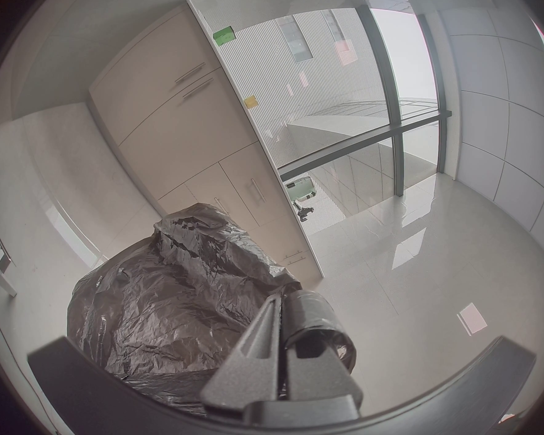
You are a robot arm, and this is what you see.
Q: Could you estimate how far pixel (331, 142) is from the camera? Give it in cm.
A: ~126.2 cm.
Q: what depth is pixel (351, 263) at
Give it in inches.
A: ~51.5 in.
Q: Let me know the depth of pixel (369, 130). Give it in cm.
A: ~120.0 cm.
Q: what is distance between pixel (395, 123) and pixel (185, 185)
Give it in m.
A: ~1.818 m.
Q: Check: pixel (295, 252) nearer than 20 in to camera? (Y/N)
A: N.
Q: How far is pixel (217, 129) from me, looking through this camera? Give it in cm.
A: ~64.3 cm.
